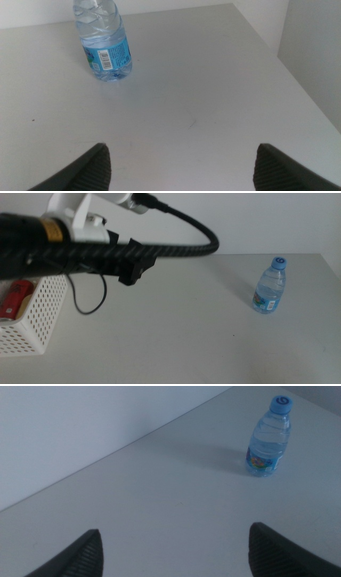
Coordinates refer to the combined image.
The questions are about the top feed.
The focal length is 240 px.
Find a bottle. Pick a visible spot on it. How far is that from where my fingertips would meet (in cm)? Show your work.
Where the fingertips would meet: pixel (181, 161), depth ≈ 11.9 cm
Bottle: pixel (103, 45), depth ≈ 34.2 cm
Ahead = object depth − fingertip depth = 34.2 − 11.9 = 22.3 cm
Right of the fingertips ≈ -9.6 cm
Down from the fingertips ≈ -10.5 cm
Total distance = √(ahead² + right² + down²) = √(22.3² + (-9.6)² + (-10.5)²) = 26.5 cm
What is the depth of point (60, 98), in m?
0.361
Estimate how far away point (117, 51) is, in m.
0.356
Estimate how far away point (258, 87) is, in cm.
34.4
